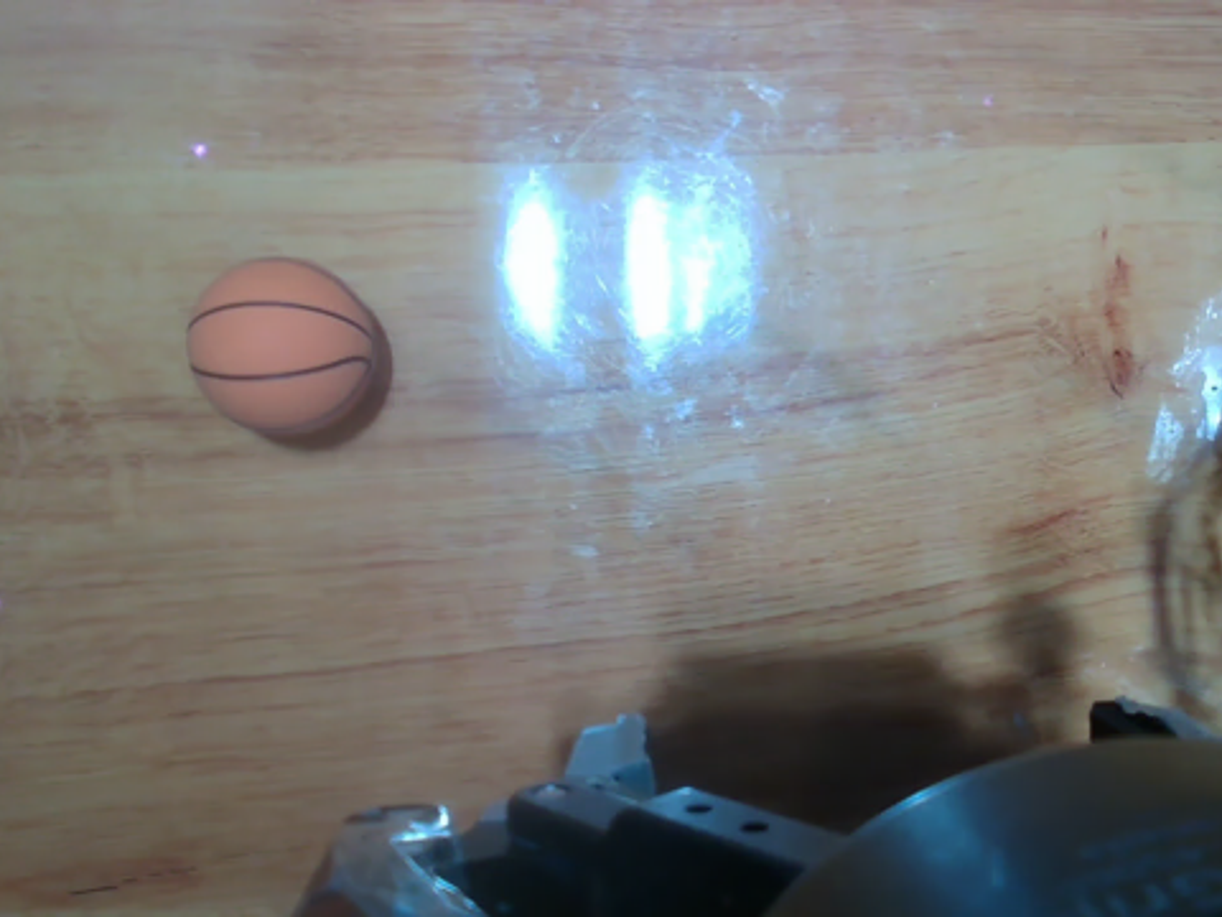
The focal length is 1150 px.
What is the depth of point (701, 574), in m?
0.428
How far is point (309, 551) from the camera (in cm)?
42.9
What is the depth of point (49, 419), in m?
0.427
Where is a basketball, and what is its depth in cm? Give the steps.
Position in the image: (281, 329)
Opposite edges: (282, 258), (282, 434)
Apparent span = 434 − 258 = 176 px
Real span ≈ 5.7 cm
Depth = focal length × real span / apparent span = 1150 × 5.7 / 176 = 37.2 cm
